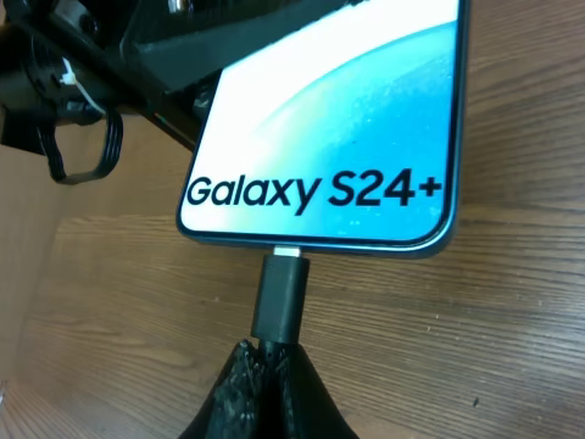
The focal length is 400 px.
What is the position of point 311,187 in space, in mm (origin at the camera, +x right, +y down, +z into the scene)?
(4, -8, 96)

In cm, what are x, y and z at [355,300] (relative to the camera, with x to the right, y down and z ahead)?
(5.1, 6.6, 32.5)

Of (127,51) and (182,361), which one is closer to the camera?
(127,51)

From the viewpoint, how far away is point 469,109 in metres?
0.317

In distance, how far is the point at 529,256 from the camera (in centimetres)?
26.1

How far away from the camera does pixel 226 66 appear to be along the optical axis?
129 mm

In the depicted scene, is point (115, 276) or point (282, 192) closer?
point (282, 192)

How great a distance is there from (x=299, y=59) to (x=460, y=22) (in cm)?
4.2

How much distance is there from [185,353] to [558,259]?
13.99 inches

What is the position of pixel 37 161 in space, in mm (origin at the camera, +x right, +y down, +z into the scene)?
(-494, -112, 743)

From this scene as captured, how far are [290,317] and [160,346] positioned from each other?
0.421 meters

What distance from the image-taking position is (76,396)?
0.538 metres

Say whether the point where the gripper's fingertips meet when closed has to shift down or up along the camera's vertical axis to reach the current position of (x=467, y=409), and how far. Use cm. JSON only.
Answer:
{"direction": "down", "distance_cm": 8.7}

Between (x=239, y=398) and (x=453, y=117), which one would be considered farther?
(x=453, y=117)

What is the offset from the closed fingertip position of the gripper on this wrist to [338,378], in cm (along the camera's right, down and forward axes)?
(3.9, 9.1, 21.7)

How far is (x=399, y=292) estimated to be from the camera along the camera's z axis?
1.002 feet

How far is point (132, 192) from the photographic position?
616mm

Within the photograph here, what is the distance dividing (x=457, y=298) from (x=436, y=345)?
0.118 ft

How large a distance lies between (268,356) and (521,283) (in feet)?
0.770

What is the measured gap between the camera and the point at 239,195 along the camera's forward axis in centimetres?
10.5

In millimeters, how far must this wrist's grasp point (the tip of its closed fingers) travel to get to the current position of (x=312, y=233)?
32

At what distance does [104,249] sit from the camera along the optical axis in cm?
61.7

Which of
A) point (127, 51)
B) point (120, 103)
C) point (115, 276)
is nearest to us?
point (127, 51)

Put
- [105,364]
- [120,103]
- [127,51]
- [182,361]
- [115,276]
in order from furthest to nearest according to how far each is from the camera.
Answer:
[115,276] > [105,364] > [182,361] > [120,103] > [127,51]

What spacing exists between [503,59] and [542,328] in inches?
8.03

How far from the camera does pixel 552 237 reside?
10.13 inches

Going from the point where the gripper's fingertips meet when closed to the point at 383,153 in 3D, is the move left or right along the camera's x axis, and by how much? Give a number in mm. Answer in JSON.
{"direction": "right", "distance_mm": 24}
